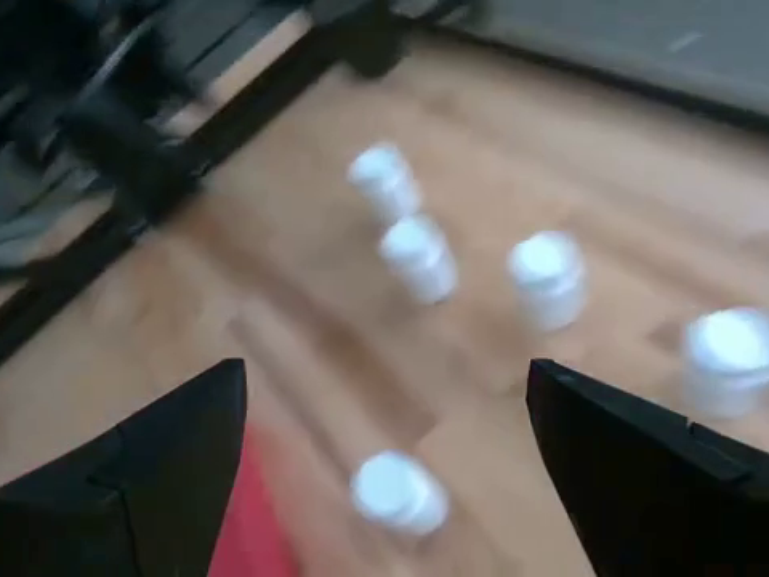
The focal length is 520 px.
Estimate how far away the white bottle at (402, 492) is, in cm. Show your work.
True span ≈ 4.1 cm
Edges: (386, 526), (417, 462)
Apparent span = sqrt((417 - 386)^2 + (526 - 462)^2) = 71 px
Distance from the camera = focal length * true span / apparent span = 520 * 4.1 / 71 = 30.0 cm
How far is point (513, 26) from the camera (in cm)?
56.3
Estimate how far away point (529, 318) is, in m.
0.391
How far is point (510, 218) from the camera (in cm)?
45.0
